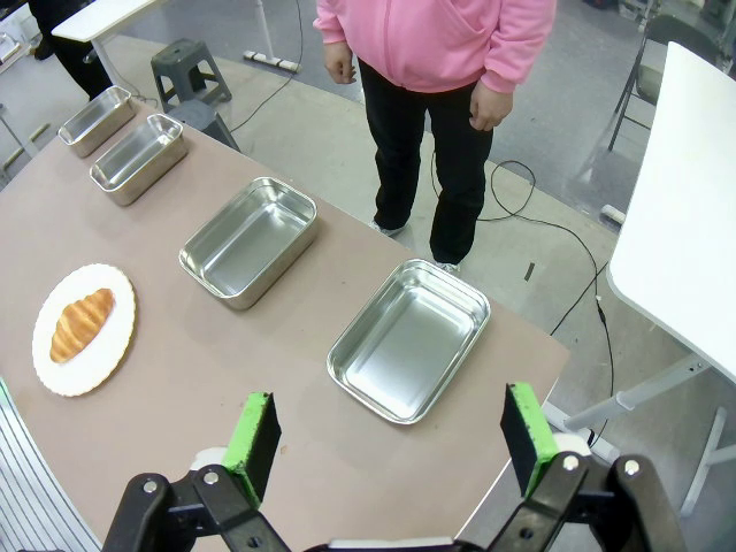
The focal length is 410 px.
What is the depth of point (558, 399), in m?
1.322
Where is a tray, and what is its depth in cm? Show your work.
Location: (403, 350)
Edges: (364, 402), (452, 276)
Span in pixels = √((452 − 364)² + (402 − 276)²) = 154 px
Real span ≈ 18.6 cm
Depth = focal length × real span / span in pixels = 410 × 18.6 / 154 = 49.5 cm
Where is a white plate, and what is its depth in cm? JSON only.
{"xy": [77, 376], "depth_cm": 49.2}
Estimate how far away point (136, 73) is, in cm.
256.8
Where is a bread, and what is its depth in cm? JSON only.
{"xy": [83, 319], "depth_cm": 51.9}
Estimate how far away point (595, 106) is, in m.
2.105
